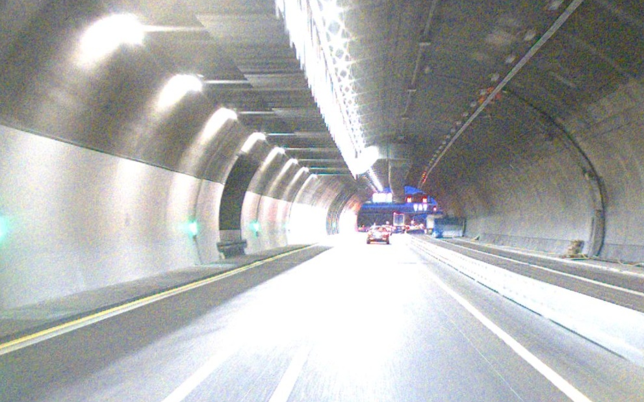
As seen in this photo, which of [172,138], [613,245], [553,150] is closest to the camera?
[172,138]

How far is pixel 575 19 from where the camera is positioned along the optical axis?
98.6 feet

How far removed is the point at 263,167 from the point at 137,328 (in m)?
37.4

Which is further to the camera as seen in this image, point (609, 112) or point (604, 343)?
point (609, 112)

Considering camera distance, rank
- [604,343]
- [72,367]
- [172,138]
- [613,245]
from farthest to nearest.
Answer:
[613,245] → [172,138] → [604,343] → [72,367]

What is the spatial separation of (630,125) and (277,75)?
15.6 m

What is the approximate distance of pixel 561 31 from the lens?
107ft

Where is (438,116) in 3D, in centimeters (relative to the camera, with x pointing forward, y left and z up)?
(6531, -728, 501)

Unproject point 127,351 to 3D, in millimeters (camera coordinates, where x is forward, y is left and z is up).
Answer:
(12816, 2333, -1727)

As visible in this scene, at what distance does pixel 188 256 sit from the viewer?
3589cm

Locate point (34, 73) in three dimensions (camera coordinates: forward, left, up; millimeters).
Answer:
(18100, 4835, 2039)

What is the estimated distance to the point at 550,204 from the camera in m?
60.7

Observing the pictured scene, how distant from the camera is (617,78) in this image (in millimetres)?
33562

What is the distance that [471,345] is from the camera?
13388mm

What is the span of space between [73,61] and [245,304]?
5313 mm

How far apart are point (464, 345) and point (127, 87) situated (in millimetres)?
12453

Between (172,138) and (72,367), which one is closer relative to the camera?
(72,367)

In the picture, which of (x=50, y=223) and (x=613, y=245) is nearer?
(x=50, y=223)

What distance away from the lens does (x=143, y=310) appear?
18.9 metres

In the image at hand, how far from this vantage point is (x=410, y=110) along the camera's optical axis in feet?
209

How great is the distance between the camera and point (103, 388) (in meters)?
9.92

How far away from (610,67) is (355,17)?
8.22 metres

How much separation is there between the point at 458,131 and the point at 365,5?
127ft
